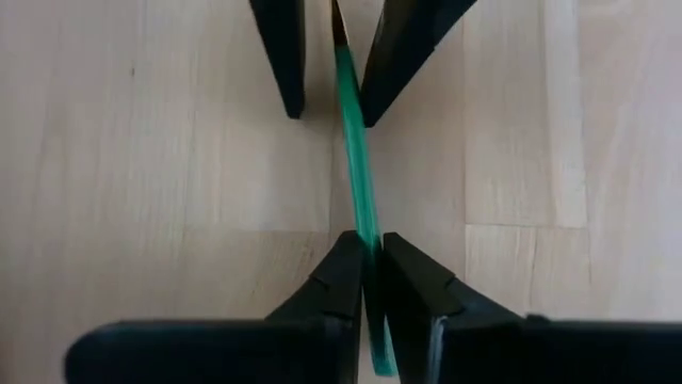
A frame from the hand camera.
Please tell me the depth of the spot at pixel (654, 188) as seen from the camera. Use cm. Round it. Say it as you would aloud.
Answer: Twelve centimetres
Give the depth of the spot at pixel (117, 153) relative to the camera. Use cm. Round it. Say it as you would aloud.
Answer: Ten centimetres
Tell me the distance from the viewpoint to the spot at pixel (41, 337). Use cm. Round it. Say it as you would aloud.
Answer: Ten centimetres
